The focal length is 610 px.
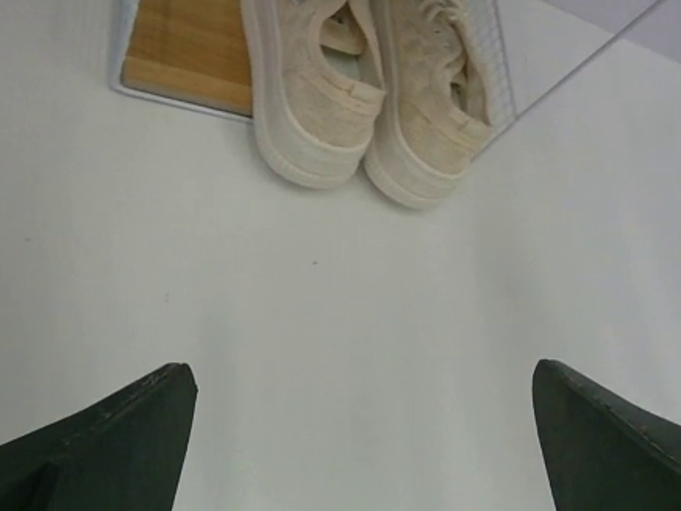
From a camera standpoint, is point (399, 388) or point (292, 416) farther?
point (399, 388)

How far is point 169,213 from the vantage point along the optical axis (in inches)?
16.17

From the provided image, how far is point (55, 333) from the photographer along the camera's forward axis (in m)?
0.35

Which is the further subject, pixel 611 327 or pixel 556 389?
pixel 611 327

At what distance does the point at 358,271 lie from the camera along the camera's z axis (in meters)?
0.46

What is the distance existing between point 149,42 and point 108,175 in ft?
0.35

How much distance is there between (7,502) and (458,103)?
1.476 ft

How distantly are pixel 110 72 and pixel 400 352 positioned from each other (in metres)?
0.28

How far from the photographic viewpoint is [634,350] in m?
0.57

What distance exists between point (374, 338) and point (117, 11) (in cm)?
30.0

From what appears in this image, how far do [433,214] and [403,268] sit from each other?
65 mm

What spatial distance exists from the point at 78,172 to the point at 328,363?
8.00 inches

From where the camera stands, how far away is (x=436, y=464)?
42.3cm

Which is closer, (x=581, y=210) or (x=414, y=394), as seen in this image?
(x=414, y=394)

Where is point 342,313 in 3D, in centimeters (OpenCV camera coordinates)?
(0.2, 4.2, 43.9)

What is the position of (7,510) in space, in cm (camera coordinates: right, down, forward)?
(-4.0, 3.1, 7.2)

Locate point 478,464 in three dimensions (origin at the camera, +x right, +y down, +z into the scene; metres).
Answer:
(0.103, 0.155, 0.439)

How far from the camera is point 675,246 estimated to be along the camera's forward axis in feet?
2.20

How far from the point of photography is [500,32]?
60.1cm

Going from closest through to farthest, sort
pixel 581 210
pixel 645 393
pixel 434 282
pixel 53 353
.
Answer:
pixel 53 353 < pixel 434 282 < pixel 645 393 < pixel 581 210

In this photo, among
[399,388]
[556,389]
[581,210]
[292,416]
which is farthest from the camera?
[581,210]

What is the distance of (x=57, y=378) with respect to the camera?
1.110 feet

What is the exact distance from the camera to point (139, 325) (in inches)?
14.60
